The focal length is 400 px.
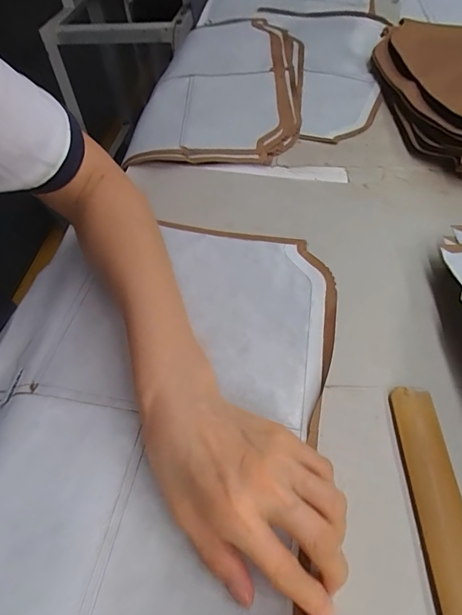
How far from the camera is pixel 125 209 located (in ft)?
1.05

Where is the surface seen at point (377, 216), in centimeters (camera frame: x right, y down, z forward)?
(16.1, -10.0, 43.8)

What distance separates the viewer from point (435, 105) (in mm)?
520

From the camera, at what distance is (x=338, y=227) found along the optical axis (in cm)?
44.7

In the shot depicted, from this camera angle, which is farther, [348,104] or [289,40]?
[289,40]

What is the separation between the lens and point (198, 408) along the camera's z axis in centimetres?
24.5

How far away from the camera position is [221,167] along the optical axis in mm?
501

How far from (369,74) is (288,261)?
45.5 cm

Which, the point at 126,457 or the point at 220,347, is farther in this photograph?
the point at 220,347

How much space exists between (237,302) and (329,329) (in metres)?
0.09

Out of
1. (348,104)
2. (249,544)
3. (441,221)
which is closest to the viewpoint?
(249,544)

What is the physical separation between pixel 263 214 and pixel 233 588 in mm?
373

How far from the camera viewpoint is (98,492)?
27.0cm

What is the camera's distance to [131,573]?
0.24 meters

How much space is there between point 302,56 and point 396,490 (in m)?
0.67

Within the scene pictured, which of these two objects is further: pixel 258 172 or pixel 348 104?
pixel 348 104

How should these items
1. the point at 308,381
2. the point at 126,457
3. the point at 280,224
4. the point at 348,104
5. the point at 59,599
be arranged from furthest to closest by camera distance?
1. the point at 348,104
2. the point at 280,224
3. the point at 308,381
4. the point at 126,457
5. the point at 59,599

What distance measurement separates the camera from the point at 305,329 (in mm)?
347

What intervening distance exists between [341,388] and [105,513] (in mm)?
192

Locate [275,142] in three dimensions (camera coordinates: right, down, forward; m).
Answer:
(0.059, -0.218, 0.525)

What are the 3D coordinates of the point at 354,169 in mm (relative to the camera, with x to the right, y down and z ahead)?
(152, -170, 489)

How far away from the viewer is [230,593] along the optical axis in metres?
0.23

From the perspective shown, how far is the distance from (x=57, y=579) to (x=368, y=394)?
0.24 meters
